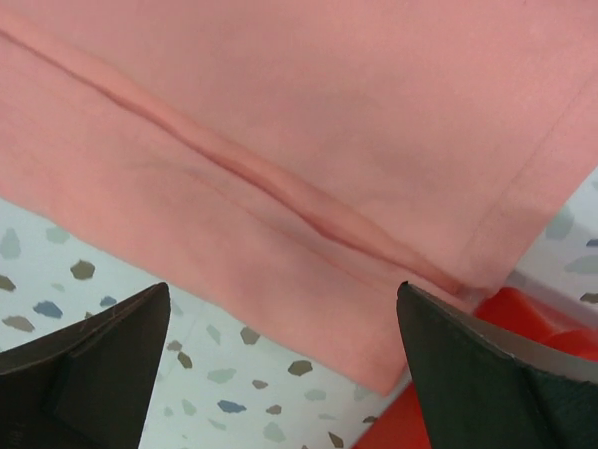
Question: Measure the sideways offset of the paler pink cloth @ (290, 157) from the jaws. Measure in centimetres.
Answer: right by 0.3 centimetres

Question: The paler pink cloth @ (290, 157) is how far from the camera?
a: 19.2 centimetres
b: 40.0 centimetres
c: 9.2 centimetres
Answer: a: 19.2 centimetres

